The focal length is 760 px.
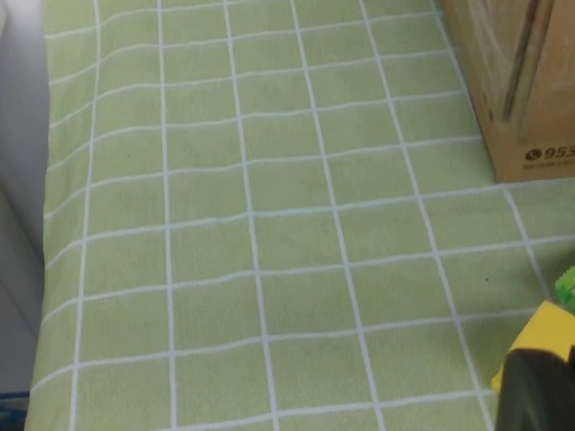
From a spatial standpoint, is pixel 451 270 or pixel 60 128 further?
pixel 60 128

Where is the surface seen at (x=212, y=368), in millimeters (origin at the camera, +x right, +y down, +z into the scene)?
(-38, 78, 390)

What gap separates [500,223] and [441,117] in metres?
0.092

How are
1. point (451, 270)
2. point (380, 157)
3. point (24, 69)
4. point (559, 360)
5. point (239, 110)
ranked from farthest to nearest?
point (24, 69)
point (239, 110)
point (380, 157)
point (451, 270)
point (559, 360)

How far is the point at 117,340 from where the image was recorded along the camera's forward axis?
40.3 cm

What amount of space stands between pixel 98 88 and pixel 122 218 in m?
0.129

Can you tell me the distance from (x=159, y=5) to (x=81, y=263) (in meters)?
0.245

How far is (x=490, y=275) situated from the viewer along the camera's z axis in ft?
1.378

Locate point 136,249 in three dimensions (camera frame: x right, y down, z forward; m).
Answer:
(-0.088, 0.020, 0.441)

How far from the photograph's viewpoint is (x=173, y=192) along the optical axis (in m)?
0.468

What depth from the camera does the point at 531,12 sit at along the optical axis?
0.364 meters

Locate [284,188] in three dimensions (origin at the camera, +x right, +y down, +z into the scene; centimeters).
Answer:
(-0.2, -1.7, 46.6)

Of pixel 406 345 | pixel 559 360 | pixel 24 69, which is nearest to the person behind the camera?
pixel 559 360

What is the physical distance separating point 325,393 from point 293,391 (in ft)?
0.051

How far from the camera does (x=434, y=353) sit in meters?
0.392

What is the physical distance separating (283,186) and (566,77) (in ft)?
0.556

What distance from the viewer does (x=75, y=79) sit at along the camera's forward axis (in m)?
0.560

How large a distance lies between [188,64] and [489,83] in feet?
0.701

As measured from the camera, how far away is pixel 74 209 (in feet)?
1.540

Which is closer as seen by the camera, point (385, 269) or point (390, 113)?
point (385, 269)

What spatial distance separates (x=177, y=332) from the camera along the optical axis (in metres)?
0.404

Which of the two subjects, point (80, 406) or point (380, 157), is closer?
point (80, 406)

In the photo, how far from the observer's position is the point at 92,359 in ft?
1.302
